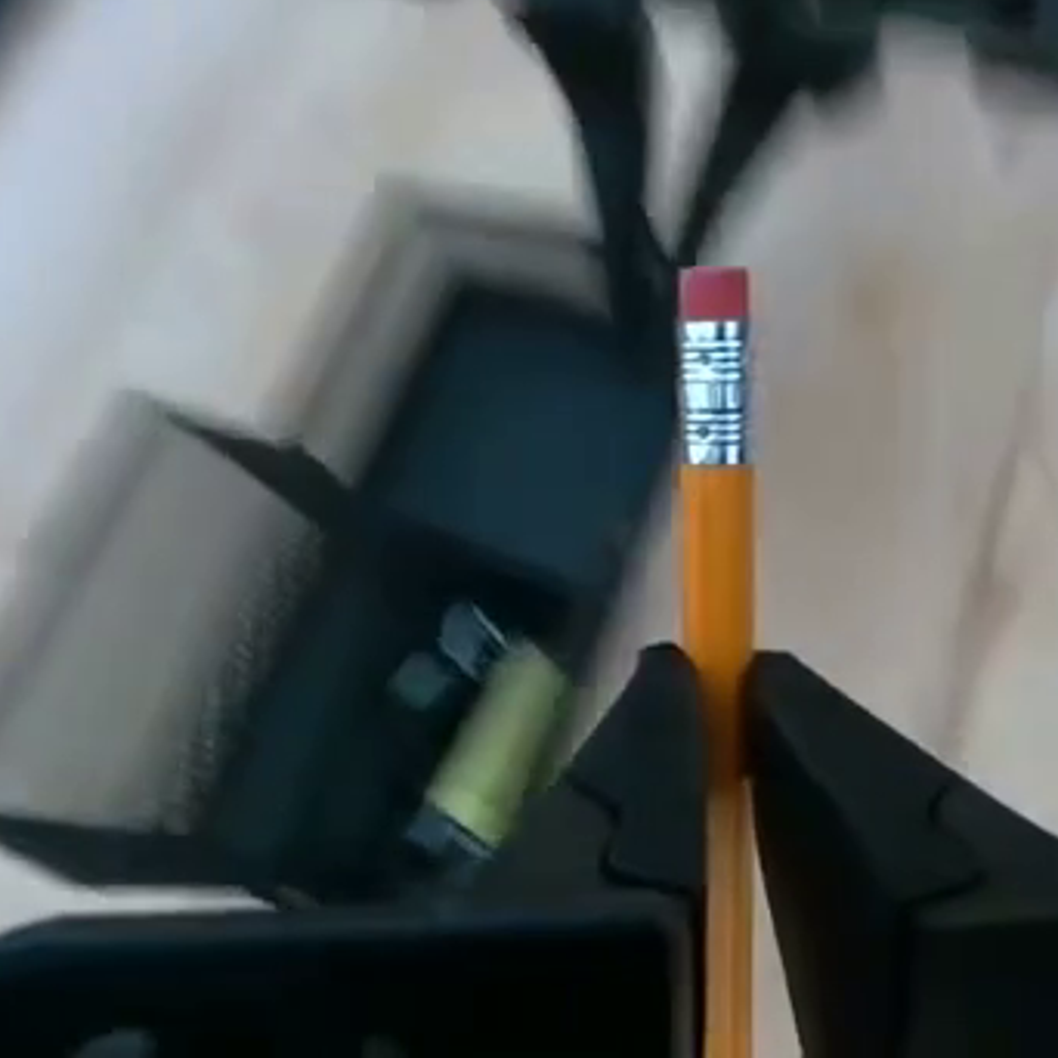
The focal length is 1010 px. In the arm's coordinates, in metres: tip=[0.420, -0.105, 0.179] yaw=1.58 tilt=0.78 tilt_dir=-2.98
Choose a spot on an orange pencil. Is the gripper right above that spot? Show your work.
Orange pencil: at (713, 533)
Going straight down, the gripper lands at: (722, 686)
Offset right in the picture: about 0.001 m
Offset up in the picture: about 0.011 m
Picture right, in the arm's axes = (cos(yaw), sin(yaw)) = (cos(1.58), sin(1.58)) = (-0.009, 1.000)
Picture up, in the arm's axes = (-sin(yaw), cos(yaw)) = (-1.000, -0.009)
Move = offset right * picture right + offset up * picture up = 0.001 * (-0.009, 1.000) + 0.011 * (-1.000, -0.009) = (-0.011, 0.001) m
Goal = tip + move = (0.420, -0.105) + (-0.011, 0.001) = (0.409, -0.104) m
Length of the move = sqrt((-0.011)^2 + 0.001^2) = 0.011 m
Lined up (within 0.02 m)? 0.011 < 0.02, so yes
